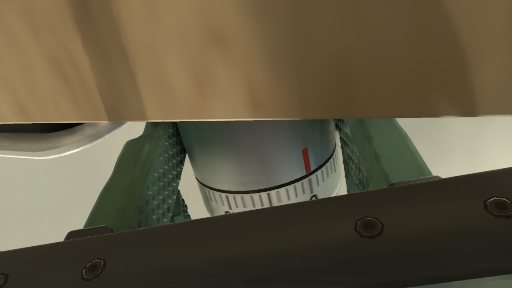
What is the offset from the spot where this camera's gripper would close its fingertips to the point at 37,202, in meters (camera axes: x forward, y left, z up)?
(0.231, 0.238, -0.083)

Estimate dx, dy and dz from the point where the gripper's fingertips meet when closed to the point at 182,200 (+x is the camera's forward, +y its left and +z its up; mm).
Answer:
(1, 31, -44)

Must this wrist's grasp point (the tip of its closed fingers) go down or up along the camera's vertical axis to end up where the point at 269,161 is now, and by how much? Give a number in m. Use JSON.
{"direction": "down", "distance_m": 0.025}

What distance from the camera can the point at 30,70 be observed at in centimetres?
12.2

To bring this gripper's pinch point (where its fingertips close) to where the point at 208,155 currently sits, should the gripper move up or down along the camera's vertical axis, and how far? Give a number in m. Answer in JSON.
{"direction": "down", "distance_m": 0.023}

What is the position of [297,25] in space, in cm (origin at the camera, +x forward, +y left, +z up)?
(7.3, -0.9, 2.5)

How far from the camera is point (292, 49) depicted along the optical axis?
2.99 inches

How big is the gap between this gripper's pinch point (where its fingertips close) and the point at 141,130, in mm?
395

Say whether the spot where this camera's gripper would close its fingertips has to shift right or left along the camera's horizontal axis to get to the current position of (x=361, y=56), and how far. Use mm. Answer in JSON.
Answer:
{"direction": "right", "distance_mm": 22}

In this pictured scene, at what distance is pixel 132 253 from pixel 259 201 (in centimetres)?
6.5

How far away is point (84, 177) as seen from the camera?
0.43 meters

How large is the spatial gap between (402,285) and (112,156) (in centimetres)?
46.7

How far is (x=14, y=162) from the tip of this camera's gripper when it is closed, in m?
0.33

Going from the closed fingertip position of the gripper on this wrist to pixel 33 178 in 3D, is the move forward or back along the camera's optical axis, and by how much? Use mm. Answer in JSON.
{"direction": "forward", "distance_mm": 227}

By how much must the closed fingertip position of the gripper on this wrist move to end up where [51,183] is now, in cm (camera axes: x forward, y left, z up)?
(24.4, 23.0, -6.4)

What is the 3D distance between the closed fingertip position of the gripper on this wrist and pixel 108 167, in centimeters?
36.9

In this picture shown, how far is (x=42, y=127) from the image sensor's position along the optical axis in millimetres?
162

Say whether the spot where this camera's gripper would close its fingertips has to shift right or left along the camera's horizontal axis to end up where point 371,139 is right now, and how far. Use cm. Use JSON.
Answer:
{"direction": "right", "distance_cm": 3.3}

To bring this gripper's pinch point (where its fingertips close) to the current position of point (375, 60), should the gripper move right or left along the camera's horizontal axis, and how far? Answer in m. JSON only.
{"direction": "right", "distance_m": 0.025}

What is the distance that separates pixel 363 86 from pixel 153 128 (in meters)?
0.08
